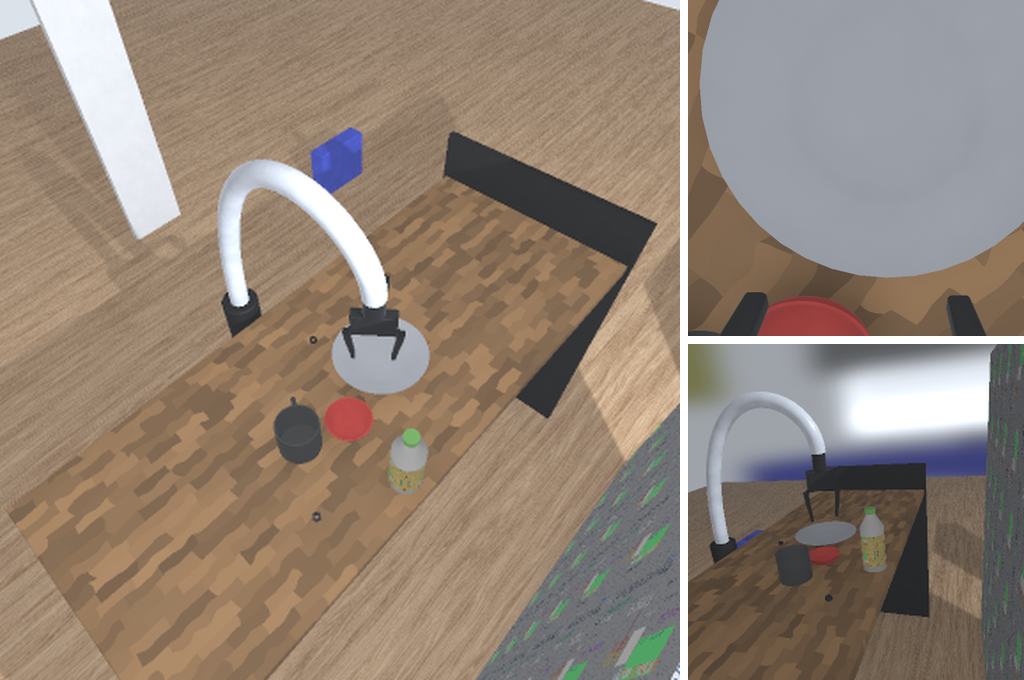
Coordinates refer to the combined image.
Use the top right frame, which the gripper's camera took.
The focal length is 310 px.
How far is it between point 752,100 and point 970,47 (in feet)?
0.45

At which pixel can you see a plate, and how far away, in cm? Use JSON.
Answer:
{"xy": [890, 123], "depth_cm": 20.0}

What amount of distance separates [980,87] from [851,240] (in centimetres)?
13.1

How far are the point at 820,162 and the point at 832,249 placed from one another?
60mm

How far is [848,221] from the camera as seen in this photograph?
0.22 m

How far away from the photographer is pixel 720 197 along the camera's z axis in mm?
230

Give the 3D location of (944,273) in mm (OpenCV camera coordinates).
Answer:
(67, 80, 234)

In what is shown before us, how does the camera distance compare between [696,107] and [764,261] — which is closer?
[696,107]

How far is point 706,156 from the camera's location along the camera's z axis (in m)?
0.22

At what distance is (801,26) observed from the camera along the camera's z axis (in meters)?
0.18

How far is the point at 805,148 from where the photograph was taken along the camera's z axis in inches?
8.26

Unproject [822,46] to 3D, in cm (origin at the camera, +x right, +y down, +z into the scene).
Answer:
(-2.0, -7.3, 19.0)

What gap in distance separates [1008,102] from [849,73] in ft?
0.33

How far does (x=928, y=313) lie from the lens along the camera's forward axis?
246 millimetres

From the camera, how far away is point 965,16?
0.578ft

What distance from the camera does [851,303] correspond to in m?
0.25
